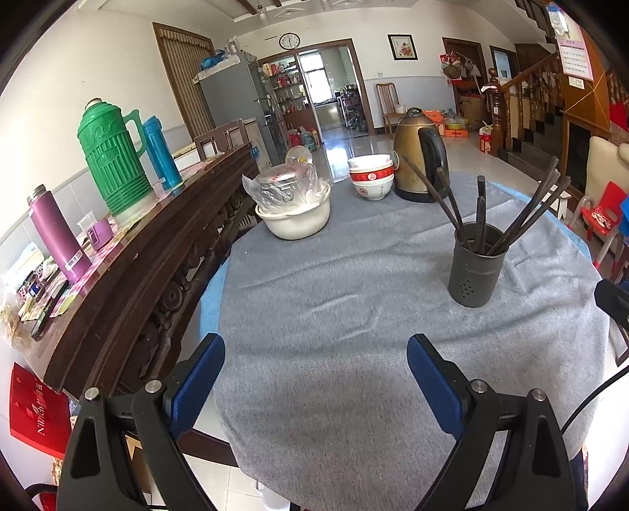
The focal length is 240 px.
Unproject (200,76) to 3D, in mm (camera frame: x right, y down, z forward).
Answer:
(-1330, -2275, 1911)

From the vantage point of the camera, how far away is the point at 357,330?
33.1cm

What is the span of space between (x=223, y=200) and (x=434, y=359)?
68.0cm

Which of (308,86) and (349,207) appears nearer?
(349,207)

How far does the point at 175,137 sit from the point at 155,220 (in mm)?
2051

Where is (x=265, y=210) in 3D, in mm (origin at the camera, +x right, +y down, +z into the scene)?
(-109, -132, 522)

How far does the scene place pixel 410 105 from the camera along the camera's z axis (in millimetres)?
3545

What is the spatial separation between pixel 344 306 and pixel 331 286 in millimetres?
54

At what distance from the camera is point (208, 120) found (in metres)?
2.276

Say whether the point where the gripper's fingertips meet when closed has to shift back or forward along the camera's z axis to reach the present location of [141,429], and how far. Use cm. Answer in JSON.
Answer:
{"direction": "back", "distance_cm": 8.6}

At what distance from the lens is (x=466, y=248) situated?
27.9 cm

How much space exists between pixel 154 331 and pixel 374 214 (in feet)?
1.753

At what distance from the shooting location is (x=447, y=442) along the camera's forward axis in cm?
18.0

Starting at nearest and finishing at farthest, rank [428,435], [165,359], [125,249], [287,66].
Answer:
[428,435]
[125,249]
[165,359]
[287,66]

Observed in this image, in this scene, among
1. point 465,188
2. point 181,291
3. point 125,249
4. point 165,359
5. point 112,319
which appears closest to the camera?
point 112,319

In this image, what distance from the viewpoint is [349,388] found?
0.877ft

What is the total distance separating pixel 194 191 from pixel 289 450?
0.546 meters

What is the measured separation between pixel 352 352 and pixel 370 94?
15.677ft

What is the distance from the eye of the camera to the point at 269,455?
0.214 metres

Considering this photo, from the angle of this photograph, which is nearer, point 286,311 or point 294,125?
point 286,311

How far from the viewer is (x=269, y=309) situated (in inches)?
16.05

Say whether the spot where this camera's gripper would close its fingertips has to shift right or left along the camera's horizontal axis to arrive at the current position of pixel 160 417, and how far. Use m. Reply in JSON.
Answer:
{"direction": "left", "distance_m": 0.047}

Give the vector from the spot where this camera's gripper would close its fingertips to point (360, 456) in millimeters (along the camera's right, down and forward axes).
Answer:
(50, 162, 65)

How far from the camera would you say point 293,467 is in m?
0.198

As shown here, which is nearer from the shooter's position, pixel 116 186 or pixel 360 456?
pixel 360 456

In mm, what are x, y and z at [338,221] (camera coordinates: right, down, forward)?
(60, -118, 574)

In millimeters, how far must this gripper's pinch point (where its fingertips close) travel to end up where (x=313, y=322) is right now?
238
